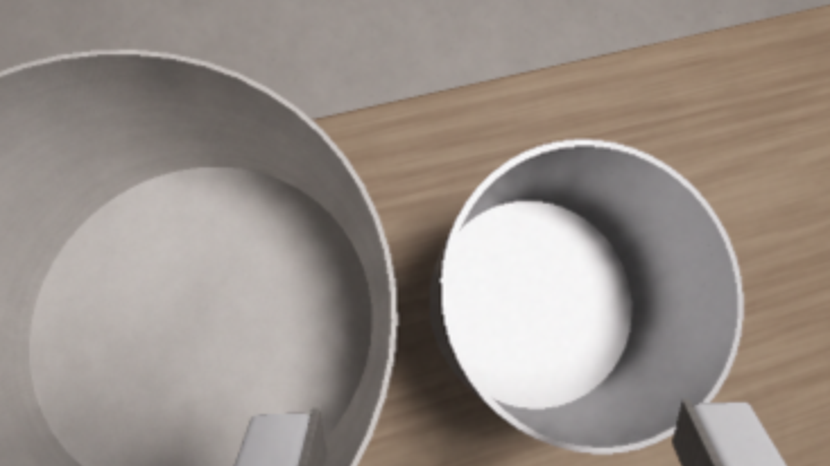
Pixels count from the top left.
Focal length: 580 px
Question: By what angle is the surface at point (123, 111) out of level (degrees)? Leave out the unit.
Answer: 85

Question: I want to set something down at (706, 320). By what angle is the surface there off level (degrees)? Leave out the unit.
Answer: 90

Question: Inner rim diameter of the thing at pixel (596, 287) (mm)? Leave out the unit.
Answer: 103

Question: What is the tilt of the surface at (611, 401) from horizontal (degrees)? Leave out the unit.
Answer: 89

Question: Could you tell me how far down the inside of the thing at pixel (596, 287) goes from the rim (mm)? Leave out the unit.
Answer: 90

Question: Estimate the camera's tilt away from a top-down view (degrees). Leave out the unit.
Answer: 10

